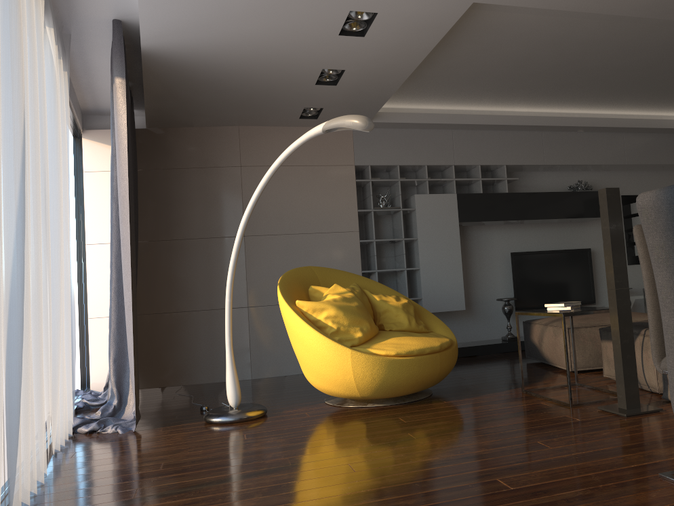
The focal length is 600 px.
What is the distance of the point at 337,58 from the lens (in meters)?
4.42

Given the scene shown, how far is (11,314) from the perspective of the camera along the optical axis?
2.37m

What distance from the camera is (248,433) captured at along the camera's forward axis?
3564 millimetres

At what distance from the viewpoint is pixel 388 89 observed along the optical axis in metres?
5.13

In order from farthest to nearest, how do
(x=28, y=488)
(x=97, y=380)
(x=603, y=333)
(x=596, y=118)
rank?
(x=596, y=118) > (x=97, y=380) > (x=603, y=333) > (x=28, y=488)

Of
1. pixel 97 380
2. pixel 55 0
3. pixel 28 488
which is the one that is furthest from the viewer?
pixel 97 380

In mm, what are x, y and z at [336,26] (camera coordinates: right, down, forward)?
(1, -1472, 3891)

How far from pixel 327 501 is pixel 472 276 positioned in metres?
4.90

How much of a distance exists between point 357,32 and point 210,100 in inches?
67.9

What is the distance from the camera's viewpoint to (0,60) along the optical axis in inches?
93.4

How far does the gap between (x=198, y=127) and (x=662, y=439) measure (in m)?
4.93

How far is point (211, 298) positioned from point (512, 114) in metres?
3.83

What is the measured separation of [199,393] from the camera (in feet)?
17.4

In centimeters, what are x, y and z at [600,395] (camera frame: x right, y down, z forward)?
(169, 92, 369)

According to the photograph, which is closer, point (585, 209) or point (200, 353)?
point (200, 353)

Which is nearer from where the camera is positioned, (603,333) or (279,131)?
(603,333)

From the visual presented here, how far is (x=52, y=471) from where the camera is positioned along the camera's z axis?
312cm

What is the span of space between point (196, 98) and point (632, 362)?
398 centimetres

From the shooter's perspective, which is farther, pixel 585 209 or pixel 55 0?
pixel 585 209

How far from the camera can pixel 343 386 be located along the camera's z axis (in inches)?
150

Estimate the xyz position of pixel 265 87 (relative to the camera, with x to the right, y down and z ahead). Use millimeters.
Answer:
(-580, -1364, 4983)

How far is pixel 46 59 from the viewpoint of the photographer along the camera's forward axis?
140 inches

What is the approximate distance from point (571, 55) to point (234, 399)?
392cm
